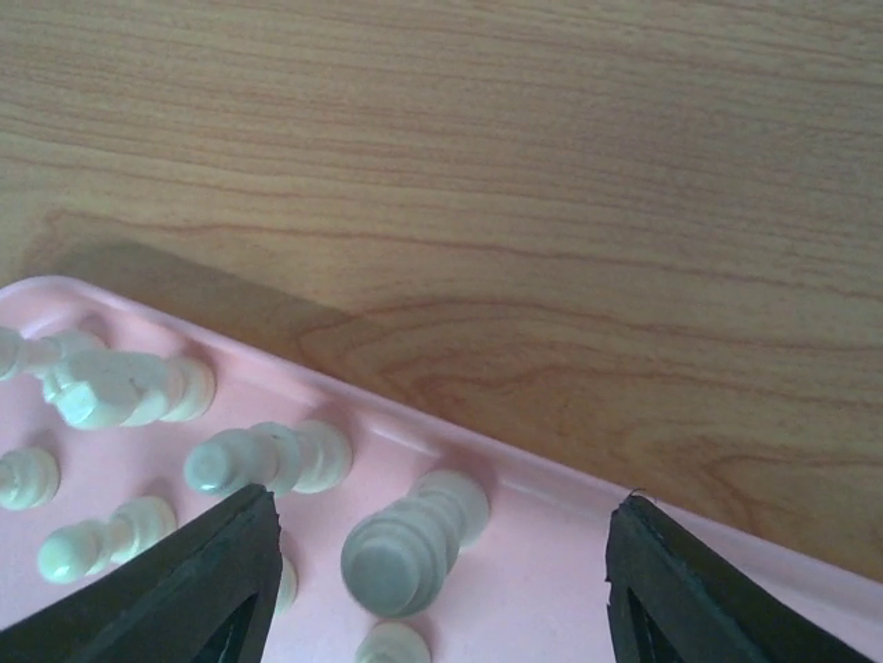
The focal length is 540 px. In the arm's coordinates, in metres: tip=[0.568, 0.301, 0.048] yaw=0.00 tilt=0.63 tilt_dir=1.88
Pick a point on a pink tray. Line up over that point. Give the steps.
Pink tray: pixel (522, 597)
Going straight down, the gripper lands at: (448, 522)
Offset right in the image ≈ 0.010 m
Offset up in the image ≈ -0.021 m
Image right, in the arm's axes = (cos(yaw), sin(yaw)) = (cos(0.00), sin(0.00)) = (1.000, 0.000)
Image up, in the arm's axes = (-sin(yaw), cos(yaw)) = (0.000, 1.000)
Move = offset right × image right + offset up × image up = 0.010 × (1.000, 0.000) + (-0.021) × (0.000, 1.000) = (0.010, -0.021) m
Goal = tip + move = (0.568, 0.301) + (0.010, -0.021) = (0.578, 0.280) m
Distance to move = √(0.010² + (-0.021)²) = 0.023 m
Already lined up (within 0.02 m)? 0.023 ≥ 0.02, so no
